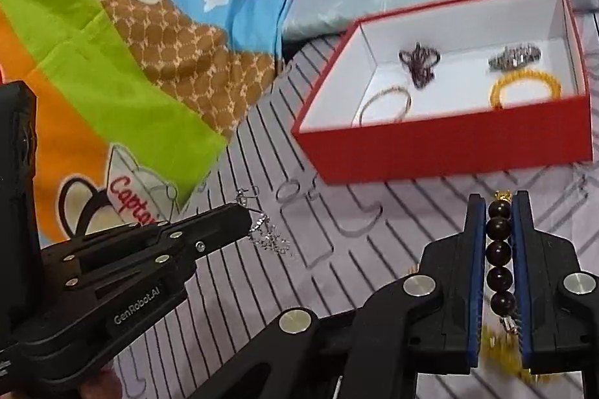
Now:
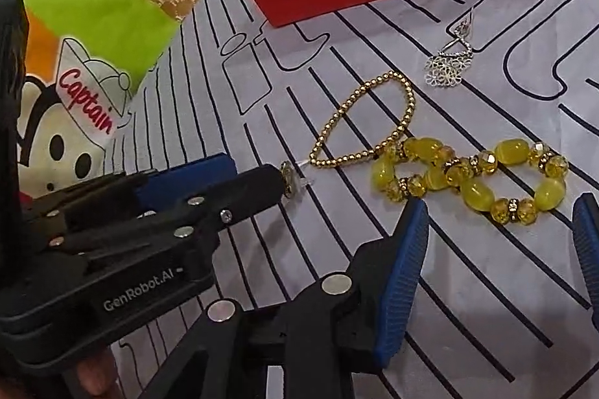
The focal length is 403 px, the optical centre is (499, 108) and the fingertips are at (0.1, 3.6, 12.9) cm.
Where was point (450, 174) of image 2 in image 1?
[491, 346]
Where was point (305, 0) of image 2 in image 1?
[356, 169]
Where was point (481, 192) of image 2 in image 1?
[514, 361]
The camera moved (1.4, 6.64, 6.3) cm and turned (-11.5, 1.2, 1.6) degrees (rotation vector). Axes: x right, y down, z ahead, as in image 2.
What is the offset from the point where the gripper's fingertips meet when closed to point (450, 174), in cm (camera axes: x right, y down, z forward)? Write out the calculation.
Same point in image 1: (491, 346)
Lens distortion: too large to triangulate
Estimated depth: about 15.7 cm
Right of the camera = (x - centre x) * depth / focal length = (450 - 499) * 15.7 / 403 = -1.9 cm
Down from the camera = (y - centre y) * depth / focal length = (174 - 108) * 15.7 / 403 = 2.6 cm
From the fingertips = (right, down, depth) - fingertips = (-1.9, 2.6, 15.7) - (0.1, 3.6, 12.9) = (-2.0, -1.0, 2.8) cm
Between the fingers? no
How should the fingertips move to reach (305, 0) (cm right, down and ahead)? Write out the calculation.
Same point in image 1: (356, 169)
Lens distortion: too large to triangulate
Estimated depth: about 24.8 cm
Right of the camera: about -13.4 cm
Down from the camera: about -7.4 cm
From the fingertips = (right, down, depth) - fingertips = (-13.4, -7.4, 24.8) - (0.1, 3.6, 12.9) = (-13.5, -11.0, 11.9) cm
Between the fingers? no
